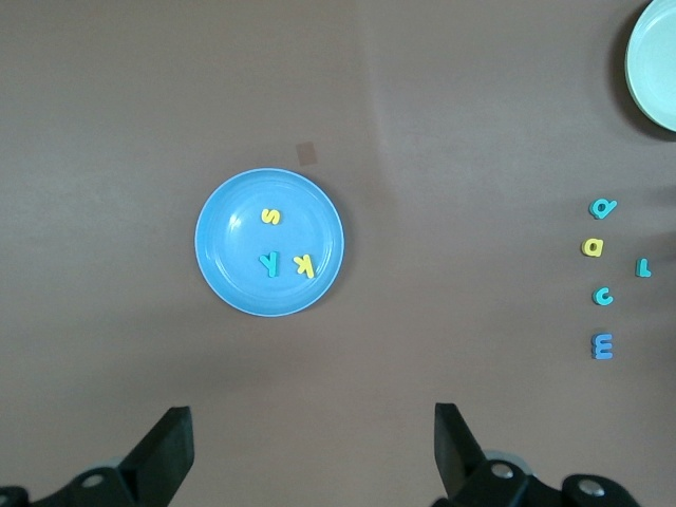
Query: Is the surface at (81, 18) in excess of 82 cm from the lens?
(a) No
(b) Yes
Result: a
Query: Work out how far the surface at (362, 387) is from the camera's viewpoint.
(a) 102.0 cm
(b) 33.9 cm
(c) 58.8 cm
(d) 19.6 cm
Result: c
Query: How far off is the surface at (536, 421) from whoever took this picture?
(a) 101.5 cm
(b) 59.4 cm
Result: b
